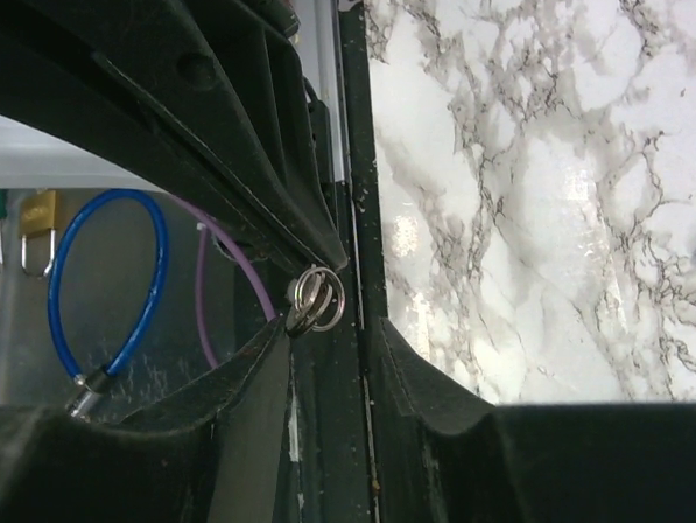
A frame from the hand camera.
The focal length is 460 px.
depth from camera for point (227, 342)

Approximately 44.0 cm.

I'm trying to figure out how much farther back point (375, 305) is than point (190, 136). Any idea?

Approximately 28.8 cm.

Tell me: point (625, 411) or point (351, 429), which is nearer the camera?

Point (625, 411).

